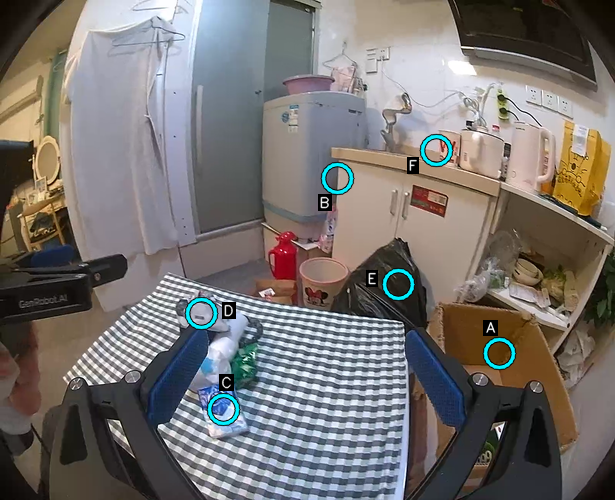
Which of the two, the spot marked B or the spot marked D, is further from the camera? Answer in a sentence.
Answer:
Of the spot marked B and the spot marked D, the one sitting further away is the spot marked B.
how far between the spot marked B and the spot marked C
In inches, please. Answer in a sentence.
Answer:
In the real scene, the spot marked B and the spot marked C are separated by 44.7 inches, point to point.
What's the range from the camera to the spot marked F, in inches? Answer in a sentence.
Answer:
The range from the camera to the spot marked F is 39.5 inches.
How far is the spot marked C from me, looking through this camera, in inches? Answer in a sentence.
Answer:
Along the camera's viewing axis, the spot marked C is 9.8 inches out.
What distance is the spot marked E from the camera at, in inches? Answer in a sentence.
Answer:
The range from the camera to the spot marked E is 31.6 inches.
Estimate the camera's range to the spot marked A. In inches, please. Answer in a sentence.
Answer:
The distance from the camera to the spot marked A is 13.1 inches.
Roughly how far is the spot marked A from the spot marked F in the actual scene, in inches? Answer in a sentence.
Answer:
The real-world distance between the spot marked A and the spot marked F is approximately 40.9 inches.
